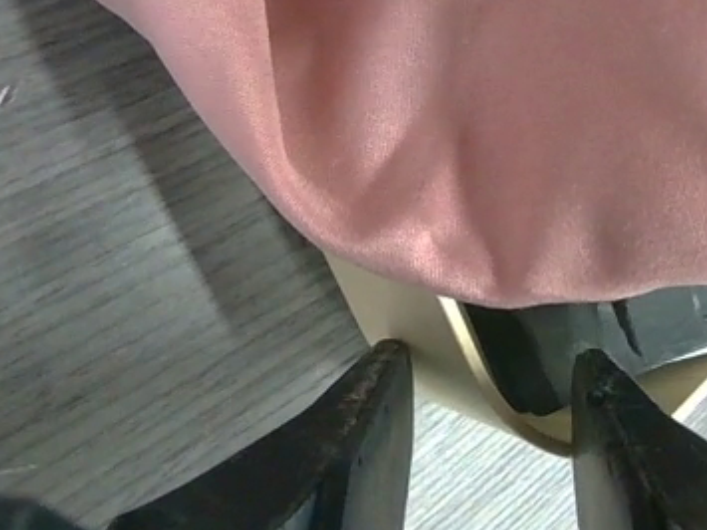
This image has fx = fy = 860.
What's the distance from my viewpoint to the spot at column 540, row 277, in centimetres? About 9.5 cm.
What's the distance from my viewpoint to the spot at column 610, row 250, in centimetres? About 9.2 cm.
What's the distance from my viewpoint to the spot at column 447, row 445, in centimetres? About 18.2 cm.
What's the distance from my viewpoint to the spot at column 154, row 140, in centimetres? About 14.7 cm.
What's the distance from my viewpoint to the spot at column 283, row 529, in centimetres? About 6.9 cm.
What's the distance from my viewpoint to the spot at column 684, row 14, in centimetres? About 8.4 cm.
